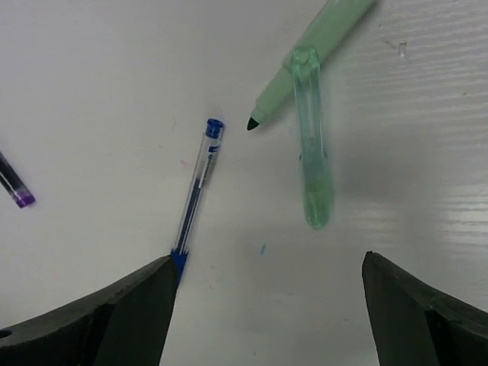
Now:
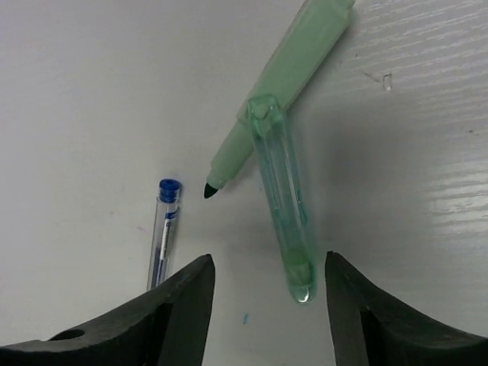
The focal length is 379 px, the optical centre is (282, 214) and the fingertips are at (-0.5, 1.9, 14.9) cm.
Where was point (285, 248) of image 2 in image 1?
[306, 181]
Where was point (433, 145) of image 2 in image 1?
[434, 103]
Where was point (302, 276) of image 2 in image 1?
[319, 203]
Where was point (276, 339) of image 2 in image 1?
[287, 269]
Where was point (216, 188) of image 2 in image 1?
[258, 122]
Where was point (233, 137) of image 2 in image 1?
[278, 79]
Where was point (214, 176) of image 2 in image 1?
[258, 111]
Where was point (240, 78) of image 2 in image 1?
[285, 37]
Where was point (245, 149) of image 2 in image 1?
[286, 91]
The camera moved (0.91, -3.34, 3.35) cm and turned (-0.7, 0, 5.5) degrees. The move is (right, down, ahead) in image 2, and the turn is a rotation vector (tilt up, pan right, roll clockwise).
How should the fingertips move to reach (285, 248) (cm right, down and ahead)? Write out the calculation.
In image 1: (306, 181)
Lens distortion: small
Corrected for the turn = (306, 181) rotated by (0.7, 0, -5.5) degrees = (303, 174)
Parallax in y = 174 − 248 = -74 px
Pixels from centre = 174 − 214 = -40 px
Depth = (focal length × move down − pixels from centre × move ahead) ÷ parallax = (379 × (-3.34) − (-40) × 3.35) ÷ (-74) = (-1265.86 − (-134)) ÷ (-74) = -1131.86 ÷ (-74) = 15.3 cm
Right of the camera = (x − centre x) × depth ÷ focal length = (285 − 282) × 15.3 ÷ 379 = 0.1 cm
Down from the camera = (y − centre y) × depth ÷ focal length = (248 − 214) × 15.3 ÷ 379 = 1.4 cm
From the fingertips = (right, down, depth) − fingertips = (0.1, 1.4, 15.3) − (-0.5, 1.9, 14.9) = (0.6, -0.5, 0.4) cm
Between the fingers? maybe
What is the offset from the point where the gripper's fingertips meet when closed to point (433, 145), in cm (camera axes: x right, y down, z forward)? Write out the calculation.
In image 1: (434, 103)
Lens distortion: small
Corrected for the turn = (434, 103) rotated by (0.7, 0, -5.5) degrees = (423, 84)
Parallax in y = 84 − 145 = -61 px
Pixels from centre = 84 − 214 = -130 px
Depth = (focal length × move down − pixels from centre × move ahead) ÷ parallax = (379 × (-3.34) − (-130) × 3.35) ÷ (-61) = (-1265.86 − (-435.5)) ÷ (-61) = -830.36 ÷ (-61) = 13.6 cm
Right of the camera = (x − centre x) × depth ÷ focal length = (433 − 282) × 13.6 ÷ 379 = 5.4 cm
Down from the camera = (y − centre y) × depth ÷ focal length = (145 − 214) × 13.6 ÷ 379 = -2.5 cm
From the fingertips = (right, down, depth) − fingertips = (5.4, -2.5, 13.6) − (-0.5, 1.9, 14.9) = (5.9, -4.4, -1.3) cm
Between the fingers? no
